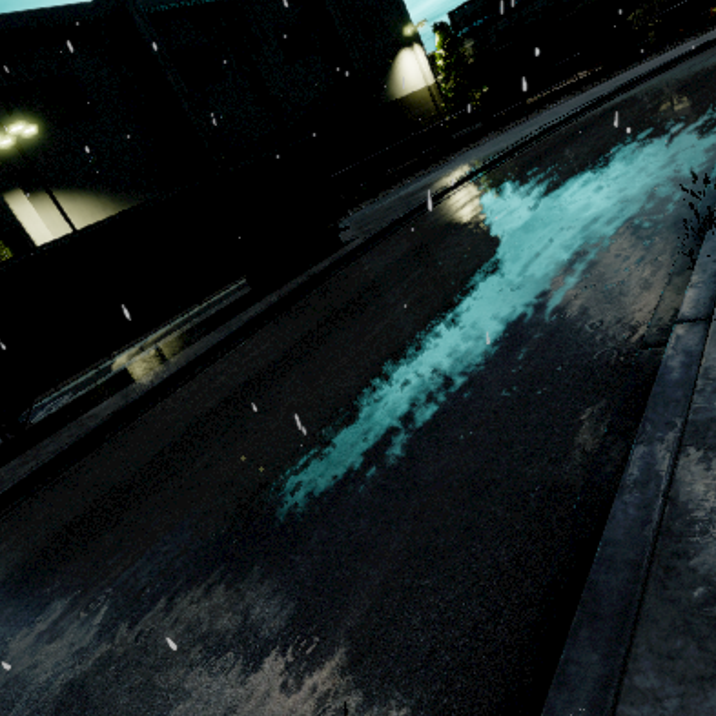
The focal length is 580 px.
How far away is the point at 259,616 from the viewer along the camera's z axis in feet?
16.1

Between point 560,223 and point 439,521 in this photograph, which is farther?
point 560,223

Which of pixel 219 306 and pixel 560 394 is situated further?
pixel 219 306

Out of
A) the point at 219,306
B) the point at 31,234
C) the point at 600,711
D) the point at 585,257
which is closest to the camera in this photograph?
the point at 600,711

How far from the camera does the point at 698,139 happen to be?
12428 millimetres

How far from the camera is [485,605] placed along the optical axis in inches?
150

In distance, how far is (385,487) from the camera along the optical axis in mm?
5760

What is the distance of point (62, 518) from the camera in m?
9.47

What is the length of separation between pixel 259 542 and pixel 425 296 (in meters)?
6.51

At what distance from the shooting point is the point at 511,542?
422 cm

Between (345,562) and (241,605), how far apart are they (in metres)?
1.01

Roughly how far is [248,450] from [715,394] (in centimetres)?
604

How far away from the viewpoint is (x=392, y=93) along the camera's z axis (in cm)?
5410

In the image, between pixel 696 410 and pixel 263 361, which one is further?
pixel 263 361

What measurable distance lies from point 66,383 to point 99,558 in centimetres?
1532

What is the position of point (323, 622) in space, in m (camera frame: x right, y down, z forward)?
(-0.25, 2.03, 4.46)

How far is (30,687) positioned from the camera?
5.64 meters

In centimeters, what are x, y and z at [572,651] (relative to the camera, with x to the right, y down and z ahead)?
(112, 153, 287)

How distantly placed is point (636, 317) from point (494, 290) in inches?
134

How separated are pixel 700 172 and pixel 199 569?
10.5m

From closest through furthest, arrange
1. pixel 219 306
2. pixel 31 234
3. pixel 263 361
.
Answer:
pixel 263 361
pixel 219 306
pixel 31 234

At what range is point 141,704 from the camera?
4.66 meters

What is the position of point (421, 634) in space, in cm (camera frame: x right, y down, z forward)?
(44, 188, 386)
